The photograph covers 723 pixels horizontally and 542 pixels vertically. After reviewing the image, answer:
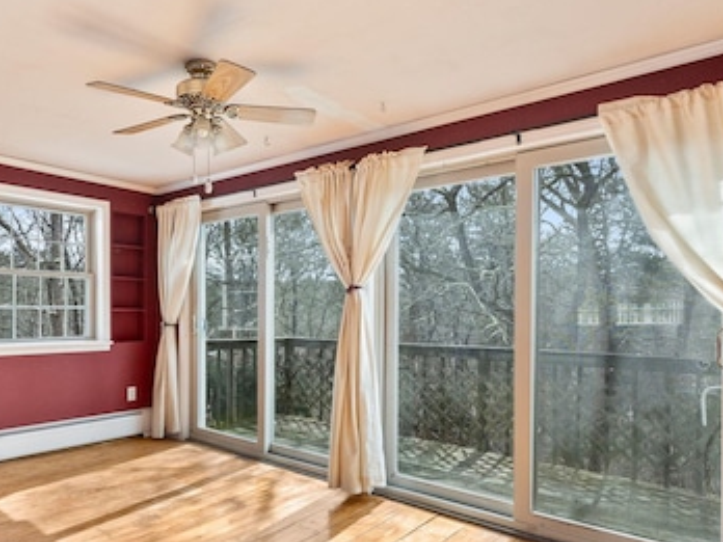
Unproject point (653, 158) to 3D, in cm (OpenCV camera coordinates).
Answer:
(125, -48, 279)

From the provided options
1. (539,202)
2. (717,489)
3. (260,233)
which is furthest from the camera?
(260,233)

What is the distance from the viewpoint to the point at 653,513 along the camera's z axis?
9.32ft

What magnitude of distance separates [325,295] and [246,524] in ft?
5.87

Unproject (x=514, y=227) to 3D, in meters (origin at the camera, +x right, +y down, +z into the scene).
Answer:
(0.81, -0.23, 3.33)

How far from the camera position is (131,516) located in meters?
2.81

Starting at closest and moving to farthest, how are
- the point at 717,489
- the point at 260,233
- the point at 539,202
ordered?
the point at 717,489 < the point at 539,202 < the point at 260,233

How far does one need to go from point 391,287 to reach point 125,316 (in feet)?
8.98

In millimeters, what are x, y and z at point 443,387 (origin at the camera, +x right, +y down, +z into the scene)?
(479, 753, 3525)

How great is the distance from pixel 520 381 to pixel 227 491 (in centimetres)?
194

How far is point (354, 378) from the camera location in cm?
347

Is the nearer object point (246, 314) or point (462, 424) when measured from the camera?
point (462, 424)

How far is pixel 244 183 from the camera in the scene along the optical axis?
4.42m

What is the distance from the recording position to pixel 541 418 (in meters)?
3.12

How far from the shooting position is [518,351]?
10.4ft

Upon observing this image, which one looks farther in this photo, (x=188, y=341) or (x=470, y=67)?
(x=188, y=341)

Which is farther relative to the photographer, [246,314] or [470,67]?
[246,314]

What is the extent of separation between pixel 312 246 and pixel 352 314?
0.85 metres

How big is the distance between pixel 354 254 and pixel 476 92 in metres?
1.15

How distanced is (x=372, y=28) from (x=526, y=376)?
195 cm

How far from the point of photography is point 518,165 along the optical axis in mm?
3232

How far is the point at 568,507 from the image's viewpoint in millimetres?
3010

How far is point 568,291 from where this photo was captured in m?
3.10
